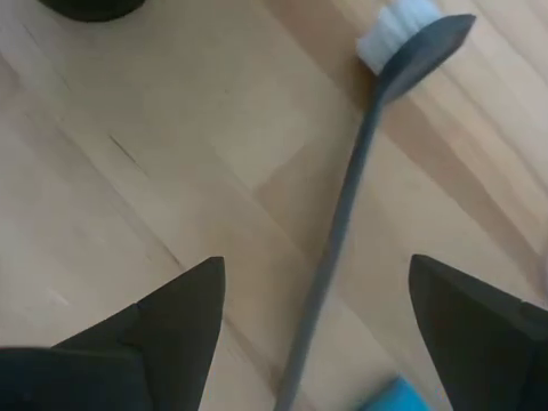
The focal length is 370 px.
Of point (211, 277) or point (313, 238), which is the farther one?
point (313, 238)

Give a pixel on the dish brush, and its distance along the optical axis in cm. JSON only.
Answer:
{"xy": [343, 216], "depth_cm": 18.0}

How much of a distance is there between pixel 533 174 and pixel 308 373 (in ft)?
0.507

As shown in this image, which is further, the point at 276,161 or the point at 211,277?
the point at 276,161

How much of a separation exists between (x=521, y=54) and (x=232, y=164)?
16.3 cm

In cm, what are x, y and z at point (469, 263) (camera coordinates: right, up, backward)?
(10.0, -2.9, -18.5)

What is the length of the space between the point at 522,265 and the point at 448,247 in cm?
4.2

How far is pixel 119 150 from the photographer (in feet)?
0.569

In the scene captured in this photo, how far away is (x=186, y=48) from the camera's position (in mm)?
178

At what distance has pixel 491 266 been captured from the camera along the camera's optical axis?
0.185 metres

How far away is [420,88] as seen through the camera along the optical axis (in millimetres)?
186

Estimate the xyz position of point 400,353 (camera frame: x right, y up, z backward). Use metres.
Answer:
(0.063, -0.073, -0.180)

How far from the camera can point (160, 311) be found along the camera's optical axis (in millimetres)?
70

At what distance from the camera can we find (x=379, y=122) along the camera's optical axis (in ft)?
0.602

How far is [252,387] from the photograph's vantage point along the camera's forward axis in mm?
175

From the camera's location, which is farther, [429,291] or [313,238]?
[313,238]

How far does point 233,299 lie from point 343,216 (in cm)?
6.6

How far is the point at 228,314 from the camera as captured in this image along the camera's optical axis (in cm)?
17.5
